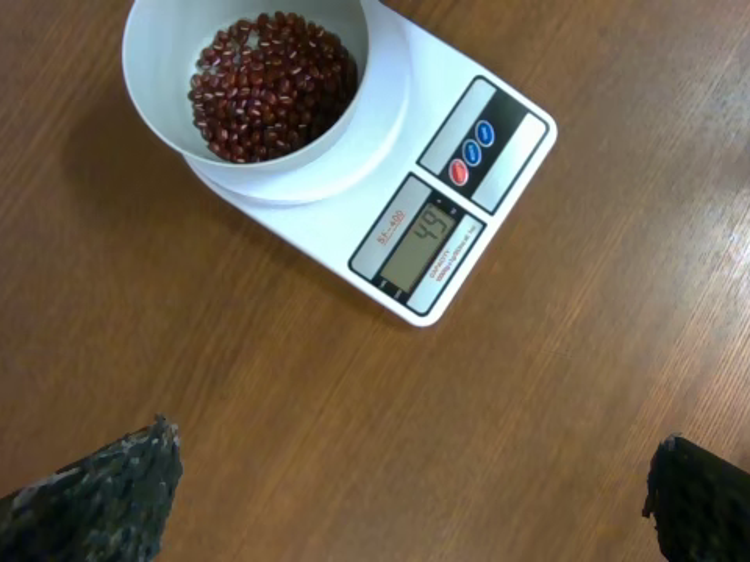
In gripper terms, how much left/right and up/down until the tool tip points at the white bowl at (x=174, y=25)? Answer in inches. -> left 5.1, then up 3.0
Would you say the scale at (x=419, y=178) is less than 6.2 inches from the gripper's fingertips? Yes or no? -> No.
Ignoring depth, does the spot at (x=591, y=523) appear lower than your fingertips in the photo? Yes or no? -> Yes.
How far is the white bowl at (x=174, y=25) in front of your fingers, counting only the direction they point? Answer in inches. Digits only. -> 8.8
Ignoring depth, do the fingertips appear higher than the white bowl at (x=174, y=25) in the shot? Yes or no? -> No.
